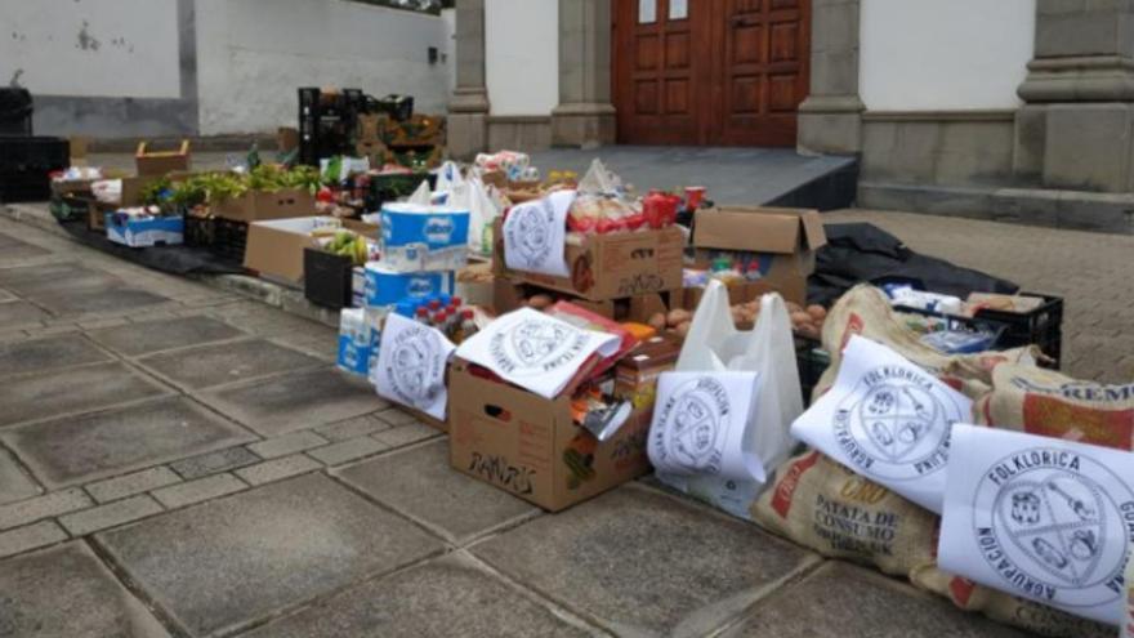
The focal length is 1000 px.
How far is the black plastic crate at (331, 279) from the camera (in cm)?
577.7
